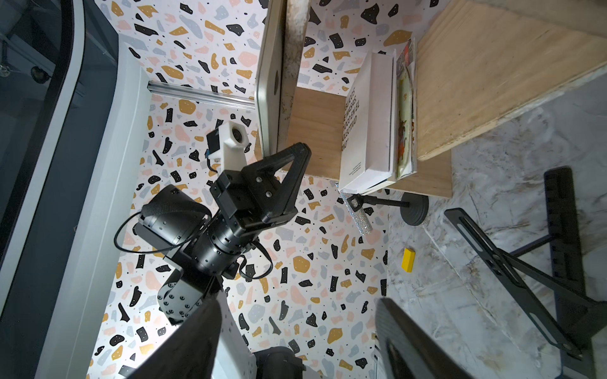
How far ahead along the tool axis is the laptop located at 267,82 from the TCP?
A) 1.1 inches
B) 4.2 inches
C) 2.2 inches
B
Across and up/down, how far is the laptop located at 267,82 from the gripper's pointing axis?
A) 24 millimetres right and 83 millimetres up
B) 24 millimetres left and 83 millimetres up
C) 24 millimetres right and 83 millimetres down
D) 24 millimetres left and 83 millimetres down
B
